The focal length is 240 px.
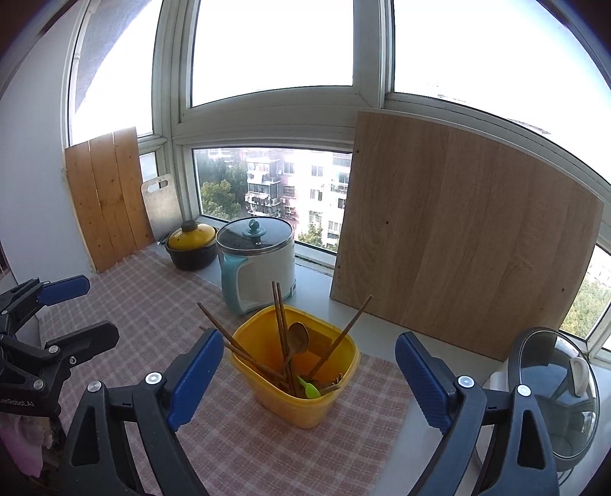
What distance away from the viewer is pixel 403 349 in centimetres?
10.1

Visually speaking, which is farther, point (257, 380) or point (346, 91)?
point (346, 91)

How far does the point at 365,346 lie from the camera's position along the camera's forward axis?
1.413 ft

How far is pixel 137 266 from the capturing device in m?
0.623

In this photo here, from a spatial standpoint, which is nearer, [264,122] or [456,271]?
[456,271]

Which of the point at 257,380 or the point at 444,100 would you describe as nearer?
the point at 257,380

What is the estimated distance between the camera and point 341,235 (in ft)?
1.574

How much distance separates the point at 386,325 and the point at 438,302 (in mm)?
123

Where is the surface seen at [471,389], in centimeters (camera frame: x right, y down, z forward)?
(5.9, 4.5, 6.1)

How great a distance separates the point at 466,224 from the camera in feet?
1.114

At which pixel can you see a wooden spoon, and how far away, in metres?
(298, 337), 0.288 metres

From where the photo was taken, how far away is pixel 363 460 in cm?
24.3

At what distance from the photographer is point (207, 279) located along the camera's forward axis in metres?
0.590

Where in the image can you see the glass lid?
(553, 393)

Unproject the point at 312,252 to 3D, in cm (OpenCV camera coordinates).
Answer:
(1.5, -3.9, 68.1)

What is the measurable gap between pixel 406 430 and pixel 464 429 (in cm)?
33.1

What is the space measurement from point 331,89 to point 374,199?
0.257 metres

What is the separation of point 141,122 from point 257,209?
23.45 inches

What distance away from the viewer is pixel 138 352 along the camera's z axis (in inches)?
14.61

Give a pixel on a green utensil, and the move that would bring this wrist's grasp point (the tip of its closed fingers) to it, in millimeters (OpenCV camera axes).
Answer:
(309, 388), offset (0, 102, 108)
